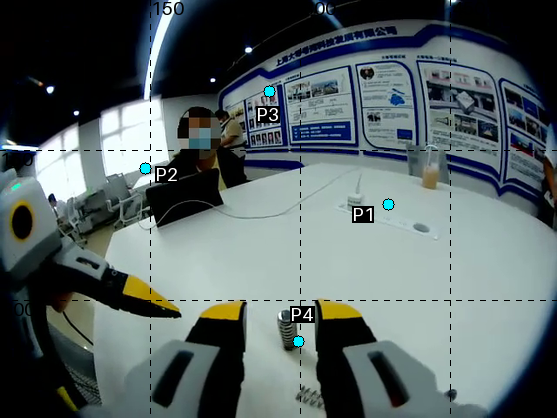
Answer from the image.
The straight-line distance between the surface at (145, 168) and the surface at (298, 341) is 4.62 m.
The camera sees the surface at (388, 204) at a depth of 0.44 m.
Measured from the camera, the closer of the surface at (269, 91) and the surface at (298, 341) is the surface at (298, 341).
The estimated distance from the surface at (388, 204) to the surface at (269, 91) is 3.09 m.
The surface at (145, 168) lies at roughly 3.29 m from the camera.
